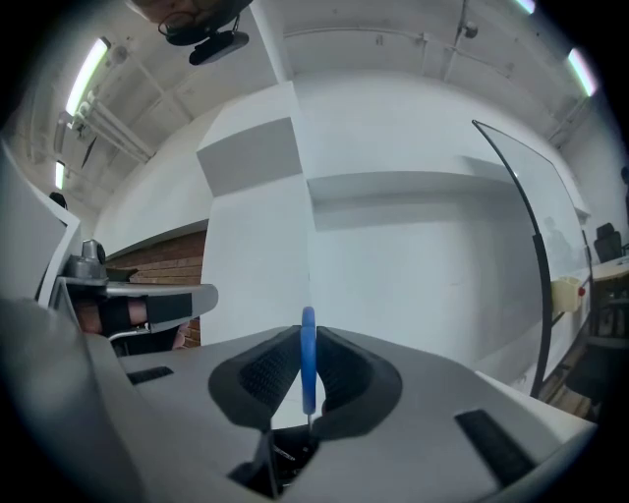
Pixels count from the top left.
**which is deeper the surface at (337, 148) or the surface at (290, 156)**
surface at (337, 148)

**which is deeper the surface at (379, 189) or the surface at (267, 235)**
surface at (379, 189)

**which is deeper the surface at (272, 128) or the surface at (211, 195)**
surface at (211, 195)

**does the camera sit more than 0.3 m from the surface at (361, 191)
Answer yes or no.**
yes

